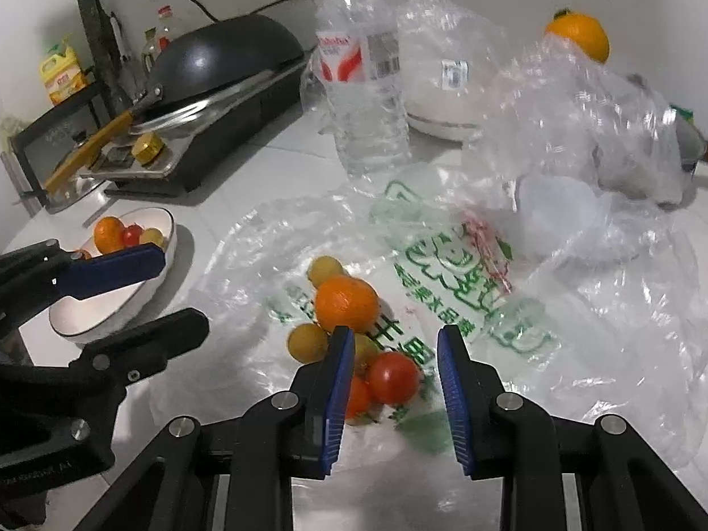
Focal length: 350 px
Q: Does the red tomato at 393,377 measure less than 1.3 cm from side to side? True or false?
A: false
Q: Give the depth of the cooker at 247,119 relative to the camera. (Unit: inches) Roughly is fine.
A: 17 in
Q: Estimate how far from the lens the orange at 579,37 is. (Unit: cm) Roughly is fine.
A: 35 cm
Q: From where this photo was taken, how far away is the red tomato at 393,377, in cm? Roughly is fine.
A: 17 cm
